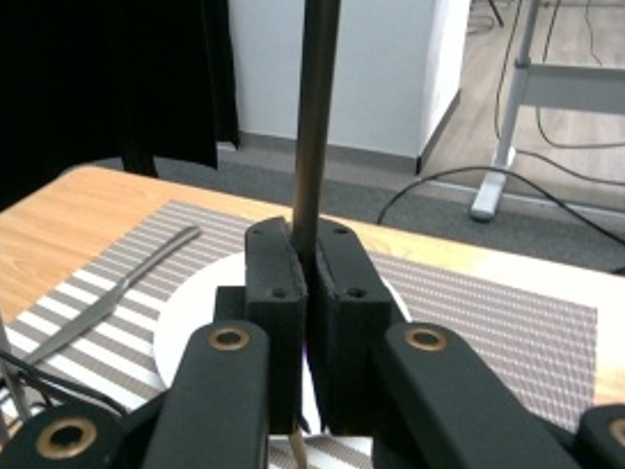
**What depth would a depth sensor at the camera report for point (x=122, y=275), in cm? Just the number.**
47.3

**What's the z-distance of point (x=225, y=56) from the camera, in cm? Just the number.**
193.9

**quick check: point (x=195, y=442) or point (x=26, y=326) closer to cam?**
point (x=195, y=442)

